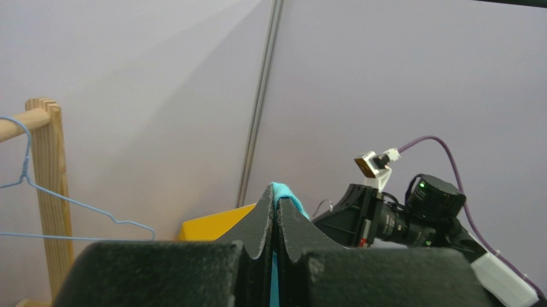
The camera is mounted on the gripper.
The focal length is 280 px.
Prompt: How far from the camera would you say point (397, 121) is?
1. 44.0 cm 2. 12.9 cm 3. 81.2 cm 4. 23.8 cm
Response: 3.

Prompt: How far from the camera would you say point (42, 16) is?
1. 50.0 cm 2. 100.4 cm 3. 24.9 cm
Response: 1.

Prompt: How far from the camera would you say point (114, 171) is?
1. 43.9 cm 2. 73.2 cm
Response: 2.

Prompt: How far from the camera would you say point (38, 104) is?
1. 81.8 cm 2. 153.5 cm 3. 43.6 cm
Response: 3.

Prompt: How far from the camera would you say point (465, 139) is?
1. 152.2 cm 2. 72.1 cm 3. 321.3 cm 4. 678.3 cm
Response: 2.

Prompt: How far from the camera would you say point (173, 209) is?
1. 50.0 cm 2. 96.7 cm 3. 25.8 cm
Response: 2.

